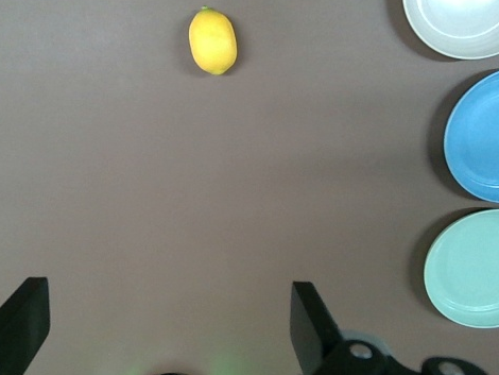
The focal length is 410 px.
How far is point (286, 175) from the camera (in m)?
0.630
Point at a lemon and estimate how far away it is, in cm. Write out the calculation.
Pixel: (212, 41)
Edges: (207, 7), (218, 74)
Apparent size = sqrt((218 - 207)^2 + (74 - 7)^2) = 68 px
True size ≈ 9.0 cm
Depth = focal length * true size / apparent size = 410 * 9.0 / 68 = 54.3 cm
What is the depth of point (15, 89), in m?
0.625
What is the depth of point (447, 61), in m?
0.581
